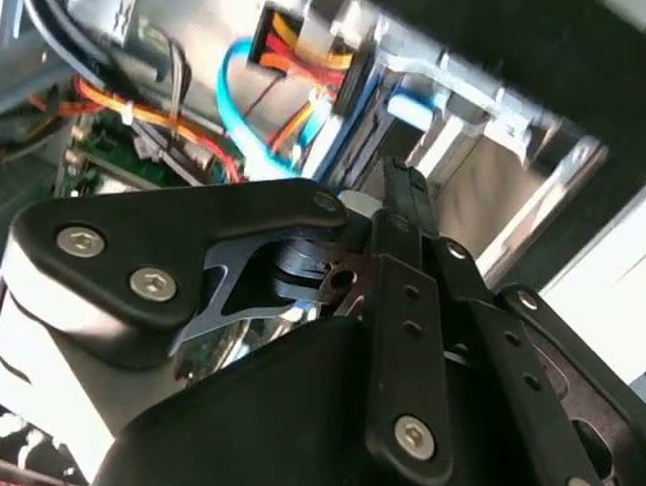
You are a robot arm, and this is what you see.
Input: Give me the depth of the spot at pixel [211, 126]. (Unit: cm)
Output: 36.1 centimeters.
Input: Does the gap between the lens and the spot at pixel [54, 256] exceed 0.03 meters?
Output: Yes.
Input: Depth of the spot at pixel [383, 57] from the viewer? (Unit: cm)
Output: 16.1 centimeters.
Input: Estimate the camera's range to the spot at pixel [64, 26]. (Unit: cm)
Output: 22.1 centimeters.
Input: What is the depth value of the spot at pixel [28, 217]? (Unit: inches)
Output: 3.0 inches.
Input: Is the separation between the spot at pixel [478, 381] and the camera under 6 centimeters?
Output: No.
